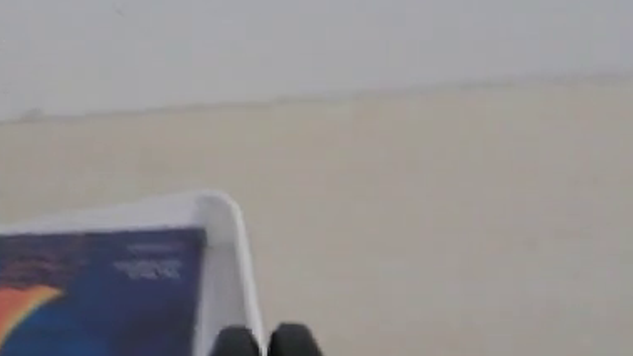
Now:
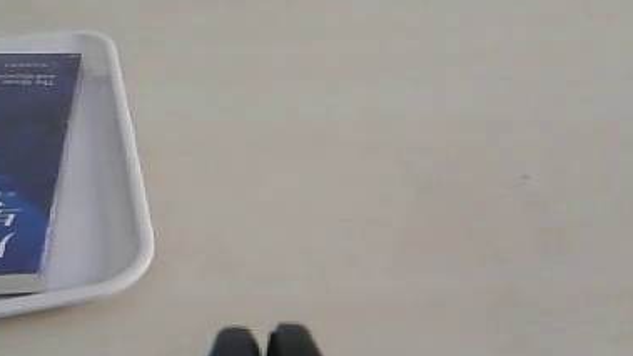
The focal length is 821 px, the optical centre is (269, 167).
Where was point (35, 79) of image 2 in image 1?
[160, 269]
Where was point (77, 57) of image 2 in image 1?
[201, 233]
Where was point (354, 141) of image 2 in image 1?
[508, 349]
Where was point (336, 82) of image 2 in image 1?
[482, 255]
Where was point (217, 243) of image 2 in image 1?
out of view
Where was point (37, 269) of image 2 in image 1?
out of view
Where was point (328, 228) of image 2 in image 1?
out of view
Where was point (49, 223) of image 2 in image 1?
out of view
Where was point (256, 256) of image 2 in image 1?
out of view
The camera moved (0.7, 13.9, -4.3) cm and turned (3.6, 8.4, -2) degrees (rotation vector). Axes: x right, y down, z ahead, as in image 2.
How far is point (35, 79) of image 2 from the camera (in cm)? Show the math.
Same point in image 1: (160, 269)
Lens distortion: small
Corrected for the turn = (160, 269) rotated by (-3.6, -8.4, 2) degrees = (28, 320)
Disparity in y = 320 - 79 = 241 px
Pixels from centre = 320 - 167 = 153 px
Depth = (focal length * move down - pixels from centre * move ahead) / disparity = (821 * 13.9 - 153 * (-4.3)) / 241 = (11411.9 - (-657.9)) / 241 = 12069.8 / 241 = 50.1 cm
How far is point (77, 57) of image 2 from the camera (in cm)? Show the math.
Same point in image 1: (201, 233)
Lens distortion: small
Corrected for the turn = (201, 233) rotated by (-3.6, -8.4, 2) degrees = (73, 283)
Disparity in y = 283 - 57 = 226 px
Pixels from centre = 283 - 167 = 116 px
Depth = (focal length * move down - pixels from centre * move ahead) / disparity = (821 * 13.9 - 116 * (-4.3)) / 226 = (11411.9 - (-498.8)) / 226 = 11910.7 / 226 = 52.7 cm
